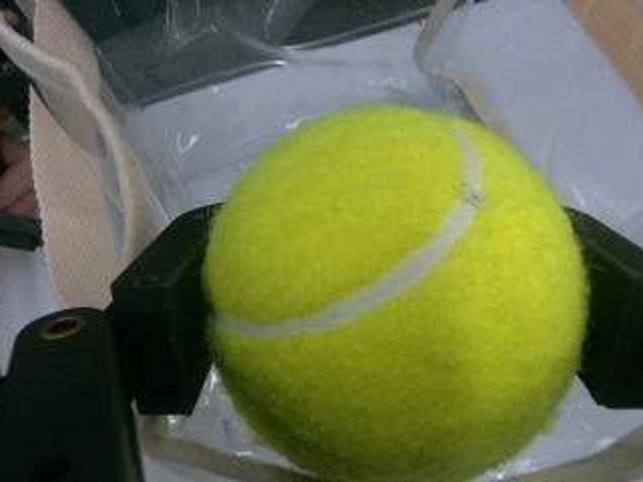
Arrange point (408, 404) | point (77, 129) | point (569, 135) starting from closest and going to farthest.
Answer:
1. point (408, 404)
2. point (77, 129)
3. point (569, 135)

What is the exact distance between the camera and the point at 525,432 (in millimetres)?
66

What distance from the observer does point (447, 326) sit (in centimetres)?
6.0

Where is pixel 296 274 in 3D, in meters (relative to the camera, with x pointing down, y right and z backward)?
(0.005, -0.004, -0.066)

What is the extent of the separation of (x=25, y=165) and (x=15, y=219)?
89 mm

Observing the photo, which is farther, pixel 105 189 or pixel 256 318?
pixel 105 189

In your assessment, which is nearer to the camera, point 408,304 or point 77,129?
point 408,304

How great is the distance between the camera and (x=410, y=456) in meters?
0.063

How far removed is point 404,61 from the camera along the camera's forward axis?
35.9 centimetres

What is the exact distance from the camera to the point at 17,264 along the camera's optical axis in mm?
324

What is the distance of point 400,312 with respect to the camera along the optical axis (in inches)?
2.40

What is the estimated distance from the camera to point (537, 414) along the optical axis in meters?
0.066

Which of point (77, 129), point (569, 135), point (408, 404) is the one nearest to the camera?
point (408, 404)

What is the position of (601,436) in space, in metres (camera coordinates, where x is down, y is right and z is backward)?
(0.118, 0.168, -0.251)

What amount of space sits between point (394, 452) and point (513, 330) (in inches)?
0.98

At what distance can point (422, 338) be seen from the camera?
0.060 meters

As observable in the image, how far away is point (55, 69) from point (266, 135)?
0.241 meters

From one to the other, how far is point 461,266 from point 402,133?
0.026m

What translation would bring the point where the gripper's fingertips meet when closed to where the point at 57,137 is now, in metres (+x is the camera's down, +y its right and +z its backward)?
(-0.043, -0.109, -0.048)

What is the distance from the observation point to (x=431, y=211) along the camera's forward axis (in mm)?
64

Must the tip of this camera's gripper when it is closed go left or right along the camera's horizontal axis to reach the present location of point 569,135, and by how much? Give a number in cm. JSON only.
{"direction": "right", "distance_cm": 17.1}

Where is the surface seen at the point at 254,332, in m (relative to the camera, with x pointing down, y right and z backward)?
(0.014, -0.010, -0.070)

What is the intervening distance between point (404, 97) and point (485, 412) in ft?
1.048

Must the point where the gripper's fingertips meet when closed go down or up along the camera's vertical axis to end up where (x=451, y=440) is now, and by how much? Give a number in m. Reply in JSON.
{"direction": "down", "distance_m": 0.022}

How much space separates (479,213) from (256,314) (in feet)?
0.124

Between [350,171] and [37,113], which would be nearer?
[350,171]

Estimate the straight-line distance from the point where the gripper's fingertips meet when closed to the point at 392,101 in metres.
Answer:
0.265
